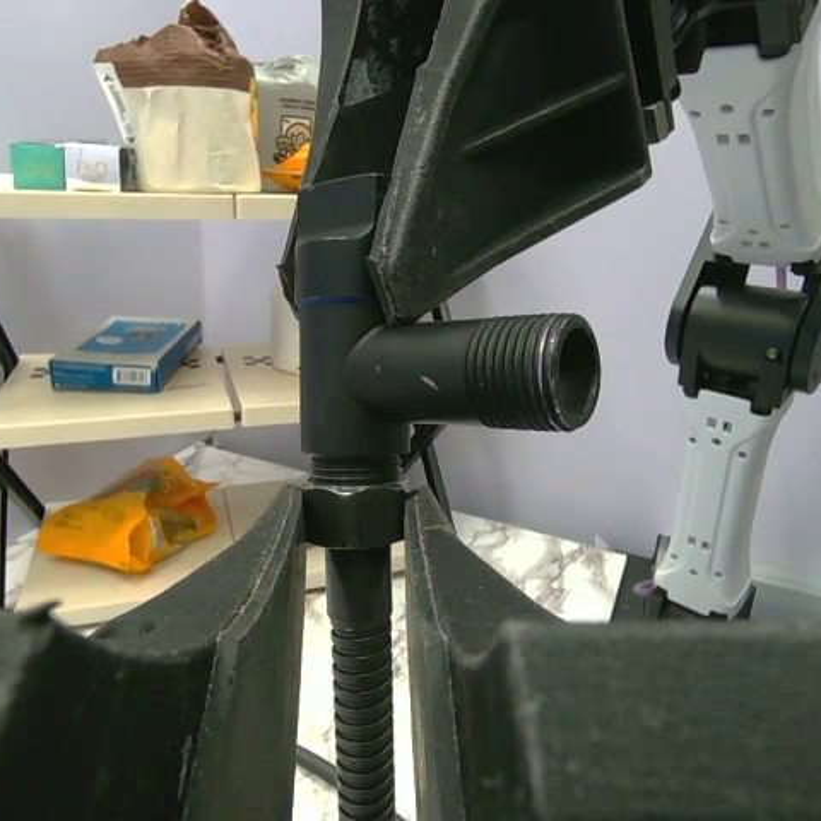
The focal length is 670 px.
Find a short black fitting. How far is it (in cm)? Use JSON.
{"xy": [507, 372], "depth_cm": 10.9}
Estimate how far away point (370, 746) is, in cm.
15.0
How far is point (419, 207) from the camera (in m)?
0.128
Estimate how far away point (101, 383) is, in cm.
69.8
